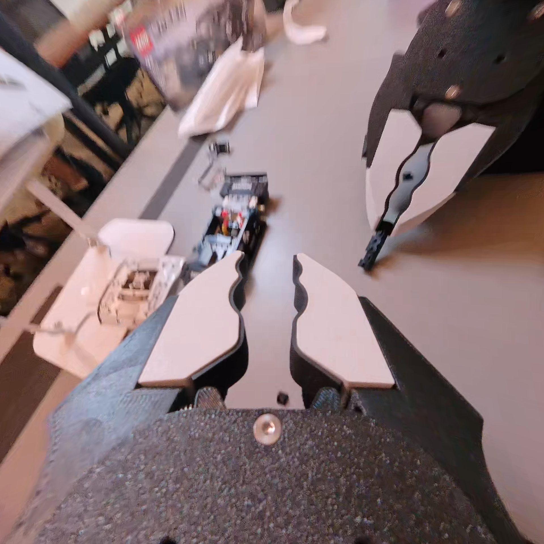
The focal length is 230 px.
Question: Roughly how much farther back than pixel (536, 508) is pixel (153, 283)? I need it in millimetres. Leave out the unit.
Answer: 159

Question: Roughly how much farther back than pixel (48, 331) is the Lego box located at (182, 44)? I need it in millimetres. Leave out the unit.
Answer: 148

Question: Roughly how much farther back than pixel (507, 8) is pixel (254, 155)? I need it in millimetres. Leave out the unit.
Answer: 231

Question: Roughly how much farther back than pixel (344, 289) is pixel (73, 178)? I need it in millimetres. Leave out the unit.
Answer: 1920

